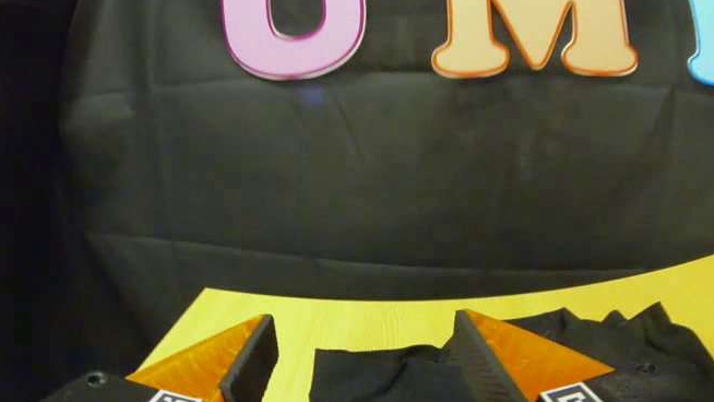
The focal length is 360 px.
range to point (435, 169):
0.508 metres.
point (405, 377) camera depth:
0.309 metres.
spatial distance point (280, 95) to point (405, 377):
0.472 metres.
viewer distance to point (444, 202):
0.524 metres.
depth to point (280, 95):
0.511 metres.
